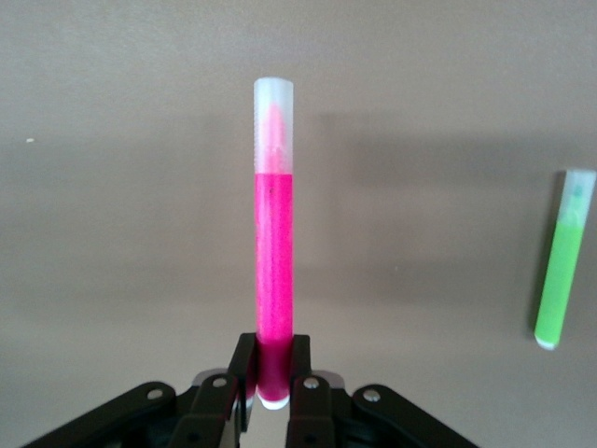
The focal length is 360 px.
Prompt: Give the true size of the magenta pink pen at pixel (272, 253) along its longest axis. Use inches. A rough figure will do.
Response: 5 in

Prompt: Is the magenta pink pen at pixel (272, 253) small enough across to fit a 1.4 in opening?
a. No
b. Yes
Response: b

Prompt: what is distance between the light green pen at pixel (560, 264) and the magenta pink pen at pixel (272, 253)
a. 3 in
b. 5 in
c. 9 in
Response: c

